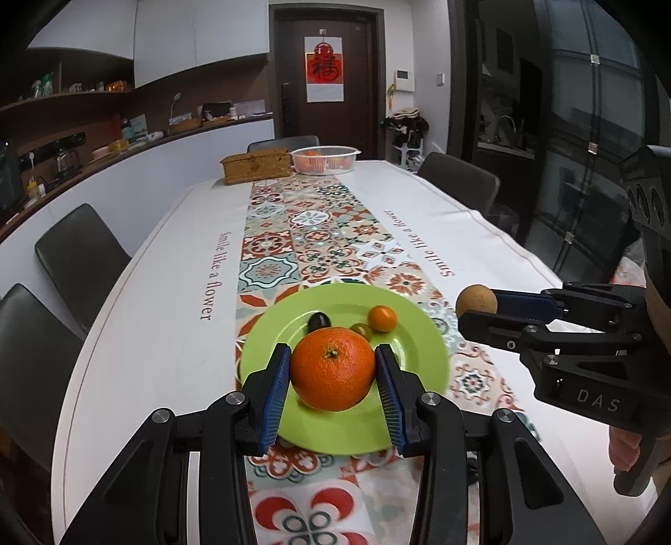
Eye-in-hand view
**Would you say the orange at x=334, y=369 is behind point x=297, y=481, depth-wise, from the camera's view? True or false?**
False

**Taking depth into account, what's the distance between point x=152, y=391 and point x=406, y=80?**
roughly 254.7 centimeters

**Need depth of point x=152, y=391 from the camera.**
Maybe 23.0 centimeters.

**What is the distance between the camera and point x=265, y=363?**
About 25.3 centimeters from the camera.

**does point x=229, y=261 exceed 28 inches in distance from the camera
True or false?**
False

